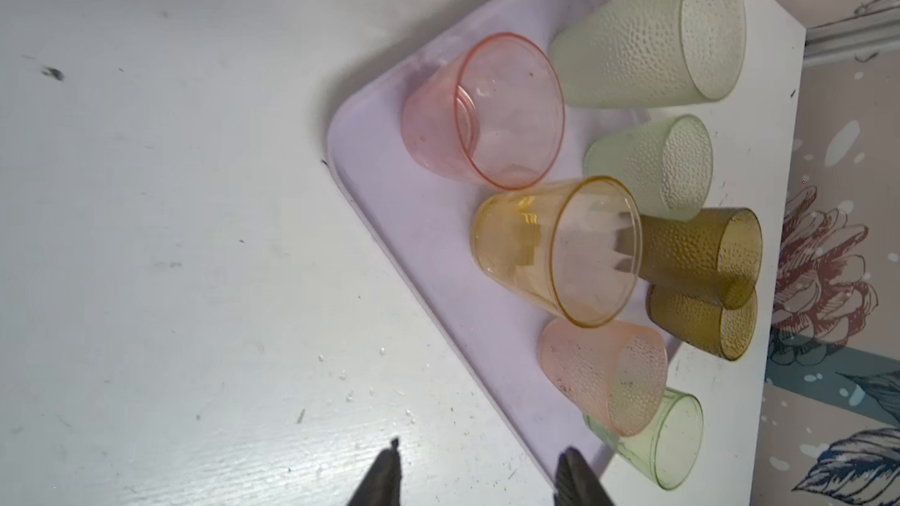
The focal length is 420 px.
Lateral offset, tool tip to the tray located at 415,208?
=> left: 3.7cm
How far away from the viewer does the tray located at 415,208 sit?
=> around 27.3cm
What is the two-direction offset between the gripper axis and the frosted tumbler located at 654,51?
=> right: 10.7cm, up: 6.6cm
Along the approach direction, how far must the gripper still advance to reach the frosted tumbler located at 654,51?
=> around 20.0cm
